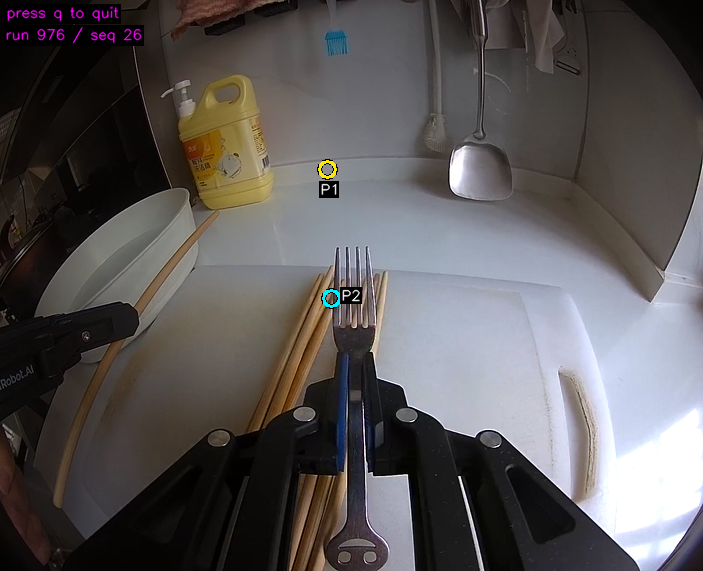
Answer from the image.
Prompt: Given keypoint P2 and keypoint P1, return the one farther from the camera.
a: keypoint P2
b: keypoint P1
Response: b: keypoint P1

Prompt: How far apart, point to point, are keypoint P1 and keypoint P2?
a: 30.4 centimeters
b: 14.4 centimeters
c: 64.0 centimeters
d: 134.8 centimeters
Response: a: 30.4 centimeters

